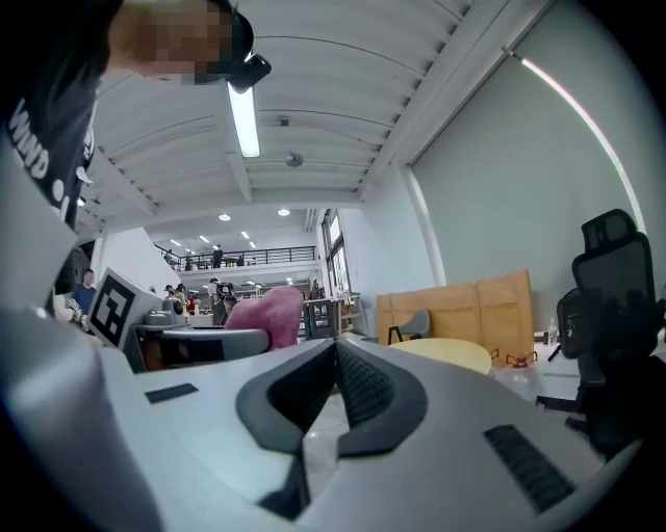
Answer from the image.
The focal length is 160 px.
Query: Tell which is farther away: the cloth located at [264, 311] or the spot at pixel [396, 253].
A) the spot at pixel [396, 253]
B) the cloth located at [264, 311]
Result: A
Query: How far from the cloth located at [264, 311] is the table located at [446, 355]?
A) 3.08 m
B) 1.64 m
C) 0.47 m
D) 0.87 m
Result: D
Query: How far is the spot at pixel [394, 322] from the spot at pixel [396, 253]?
A) 1.66 m
B) 1.00 m
C) 0.60 m
D) 0.36 m
Result: B
Query: The spot at pixel [368, 211] or the spot at pixel [394, 322], farther from camera?
A) the spot at pixel [368, 211]
B) the spot at pixel [394, 322]
Result: A
Query: The spot at pixel [348, 296] nearer to the lens than the table located at [446, 355]?
A) No
B) Yes
Result: A
